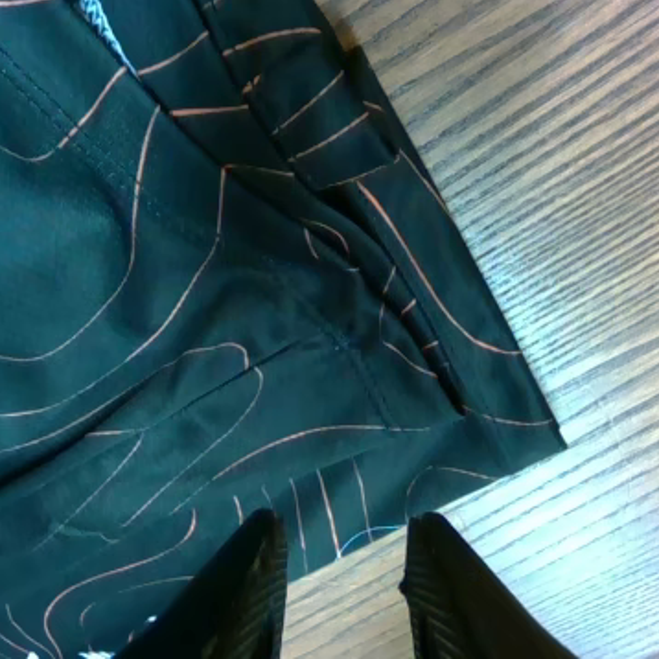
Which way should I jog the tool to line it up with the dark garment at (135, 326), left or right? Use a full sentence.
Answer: In this image, the dark garment at (135, 326) sits on the gripper's left.
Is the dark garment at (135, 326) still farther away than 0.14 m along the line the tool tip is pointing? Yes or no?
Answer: no
